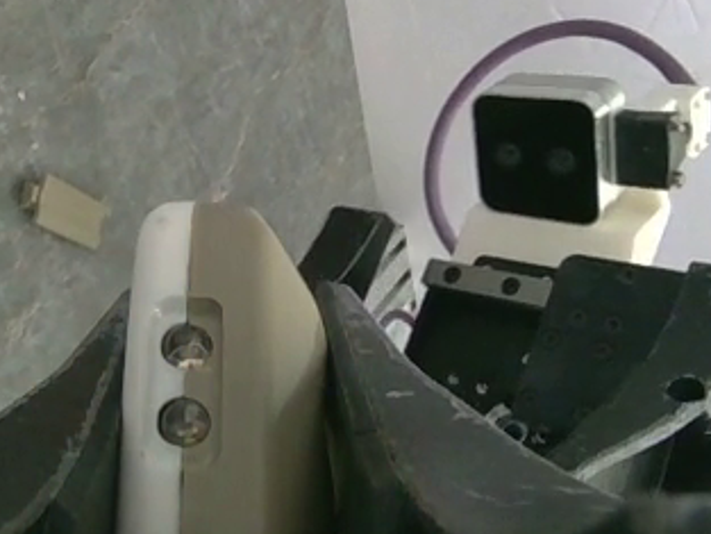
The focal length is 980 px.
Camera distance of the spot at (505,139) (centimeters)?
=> 31.6 centimeters.
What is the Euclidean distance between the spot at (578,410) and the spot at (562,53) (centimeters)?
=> 54.1 centimeters.
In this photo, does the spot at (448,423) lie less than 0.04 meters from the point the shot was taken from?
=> Nope.
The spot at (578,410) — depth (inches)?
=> 10.6 inches.
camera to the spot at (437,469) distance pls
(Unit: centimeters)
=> 8.2 centimeters.
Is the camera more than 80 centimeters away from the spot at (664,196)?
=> Nope.
